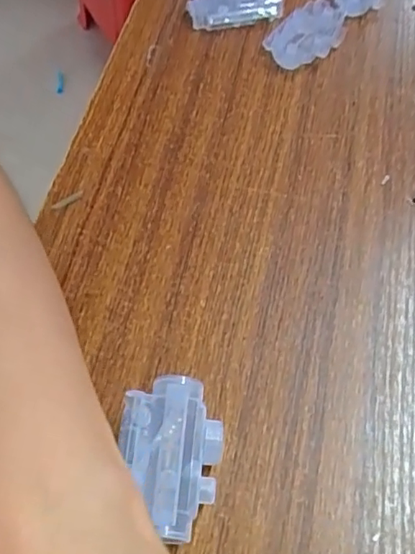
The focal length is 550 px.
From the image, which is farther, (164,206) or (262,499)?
(164,206)

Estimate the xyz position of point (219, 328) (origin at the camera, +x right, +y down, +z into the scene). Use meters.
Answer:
(0.007, 0.028, 0.294)

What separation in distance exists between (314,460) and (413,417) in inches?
2.16

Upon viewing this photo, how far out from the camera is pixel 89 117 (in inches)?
14.65

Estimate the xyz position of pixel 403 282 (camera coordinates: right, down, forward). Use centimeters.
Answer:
(10.9, 0.3, 30.4)

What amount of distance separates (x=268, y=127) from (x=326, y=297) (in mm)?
129

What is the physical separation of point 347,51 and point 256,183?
0.445ft

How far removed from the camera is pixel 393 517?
24.4 cm

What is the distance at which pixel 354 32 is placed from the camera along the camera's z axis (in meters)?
0.403

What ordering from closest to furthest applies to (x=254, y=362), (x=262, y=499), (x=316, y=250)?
1. (x=262, y=499)
2. (x=254, y=362)
3. (x=316, y=250)

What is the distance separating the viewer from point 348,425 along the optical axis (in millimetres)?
266

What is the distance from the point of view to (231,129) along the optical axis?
0.365 metres

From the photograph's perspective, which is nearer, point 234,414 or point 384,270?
point 234,414

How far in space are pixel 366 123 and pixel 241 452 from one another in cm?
23.1

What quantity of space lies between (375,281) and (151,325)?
126 millimetres

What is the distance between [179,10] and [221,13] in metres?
0.042

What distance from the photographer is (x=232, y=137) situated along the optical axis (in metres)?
0.361

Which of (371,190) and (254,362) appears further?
(371,190)

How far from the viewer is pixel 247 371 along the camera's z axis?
0.924 feet

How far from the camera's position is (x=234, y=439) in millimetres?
265

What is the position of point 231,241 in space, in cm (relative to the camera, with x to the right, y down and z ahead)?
(1.4, -2.0, 32.2)

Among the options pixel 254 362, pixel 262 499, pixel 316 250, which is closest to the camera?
pixel 262 499

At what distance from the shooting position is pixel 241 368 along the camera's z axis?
0.927 ft
